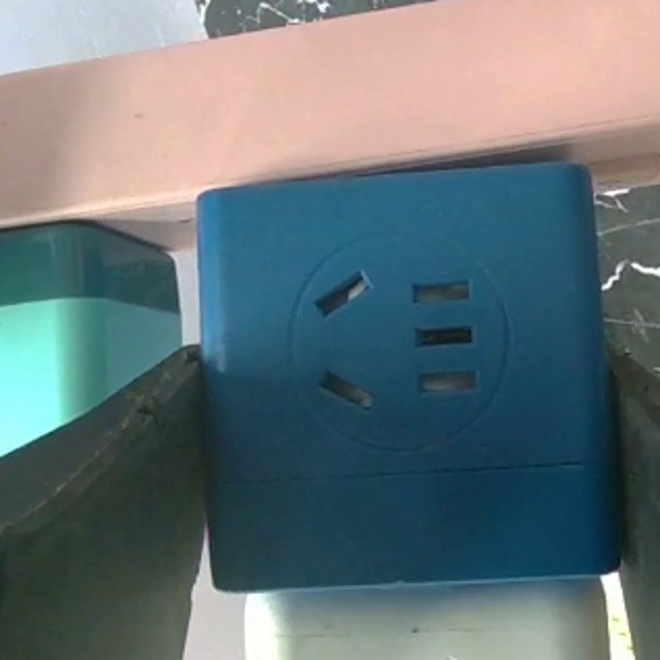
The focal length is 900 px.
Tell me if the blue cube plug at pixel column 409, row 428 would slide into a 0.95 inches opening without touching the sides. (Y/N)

N

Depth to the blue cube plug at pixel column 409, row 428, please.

12.5 centimeters

